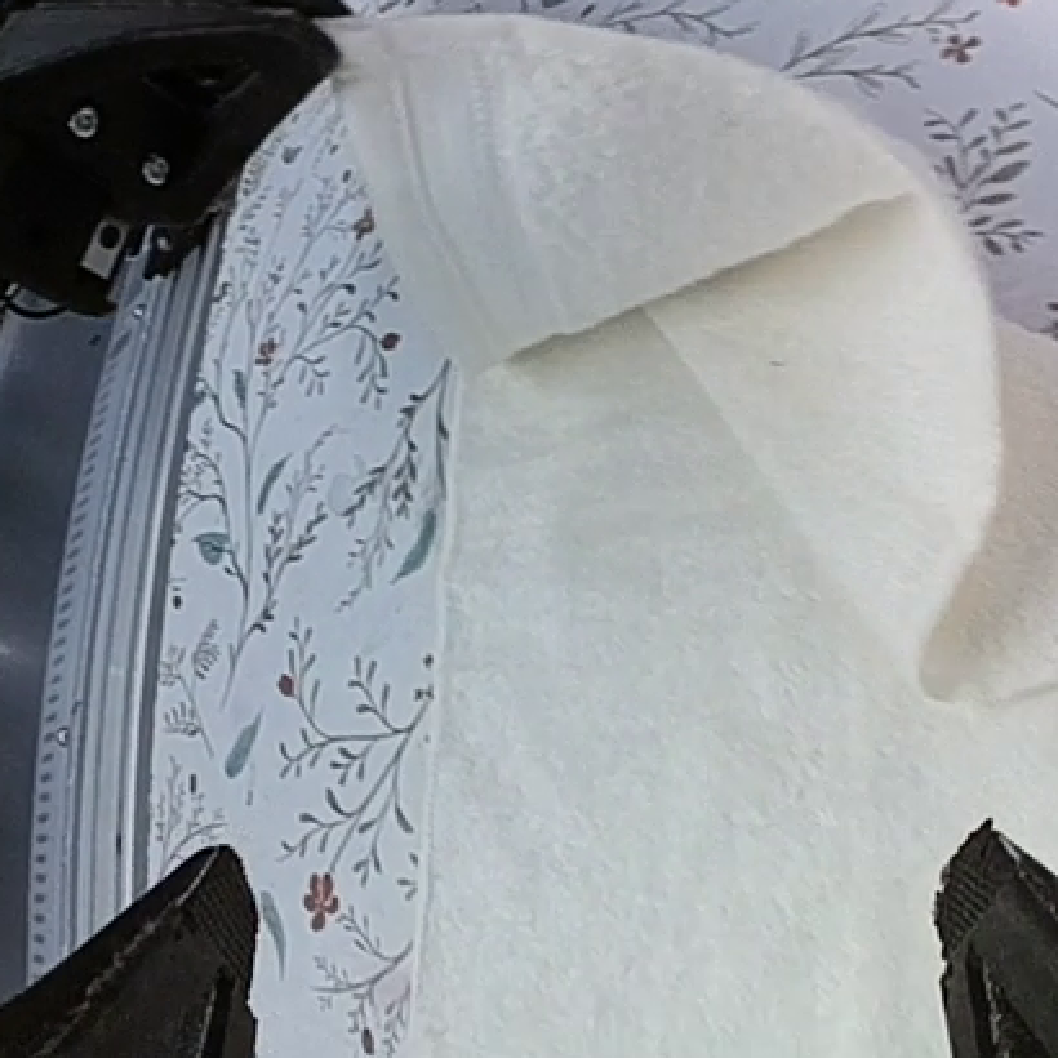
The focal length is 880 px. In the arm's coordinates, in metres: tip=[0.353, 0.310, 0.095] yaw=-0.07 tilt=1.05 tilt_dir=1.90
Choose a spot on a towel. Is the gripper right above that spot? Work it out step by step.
Towel: at (837, 571)
Going straight down, the gripper lands at: (848, 873)
Gap right in the picture ~ 0.007 m
Gap up in the picture ~ 0.063 m
Picture right, in the arm's axes = (cos(yaw), sin(yaw)) = (cos(-0.07), sin(-0.07)) = (0.998, -0.070)
Picture up, in the arm's axes = (-sin(yaw), cos(yaw)) = (0.070, 0.998)
Move = gap right * picture right + gap up * picture up = 0.007 * (0.998, -0.070) + 0.063 * (0.070, 0.998) = (0.011, 0.062) m
New position = tip + move = (0.353, 0.310) + (0.011, 0.062) = (0.364, 0.372) m
Distance to move = sqrt(0.011**2 + 0.062**2) = 0.063 m
Lined up (within 0.02 m)? 0.063 >= 0.02, so no
